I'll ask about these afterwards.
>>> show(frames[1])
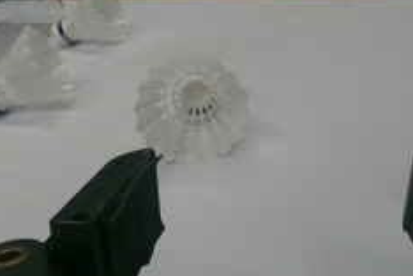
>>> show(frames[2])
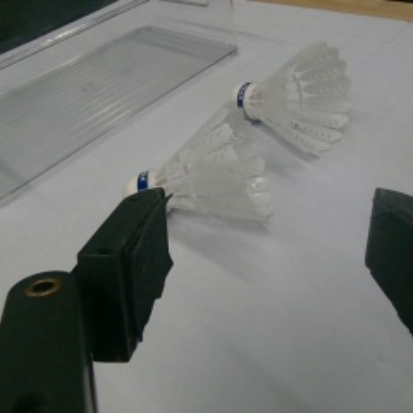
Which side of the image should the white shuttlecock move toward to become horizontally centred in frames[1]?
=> Right
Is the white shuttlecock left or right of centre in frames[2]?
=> Right
